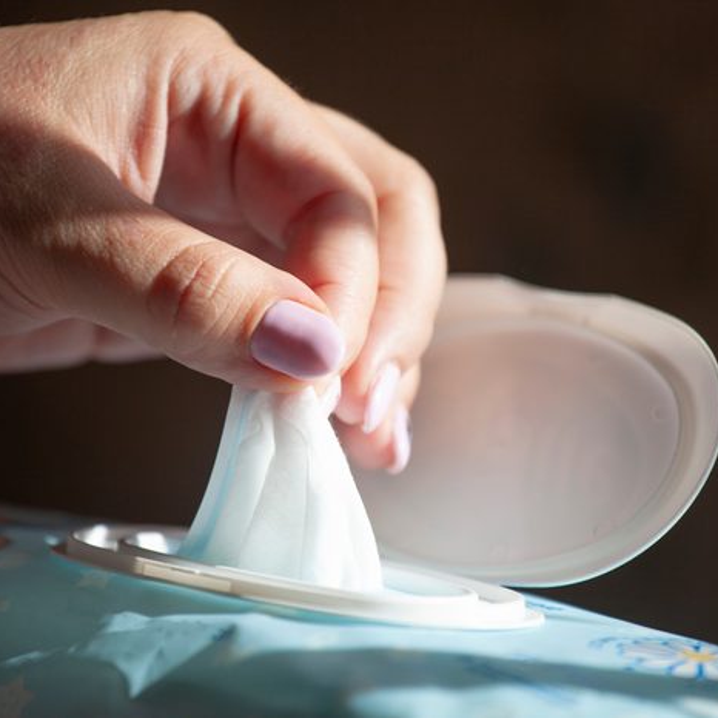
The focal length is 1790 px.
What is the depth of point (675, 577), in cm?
44.9
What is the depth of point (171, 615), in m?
0.277
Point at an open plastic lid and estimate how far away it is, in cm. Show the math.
Location: (549, 435)
Edge pixels: (376, 533), (706, 345)
Apparent span = sqrt((706 - 376)**2 + (533 - 345)**2) = 380 px
Physical span ~ 7.2 cm
Depth = focal length * physical span / apparent span = 1790 * 7.2 / 380 = 33.9 cm
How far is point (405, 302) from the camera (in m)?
0.344
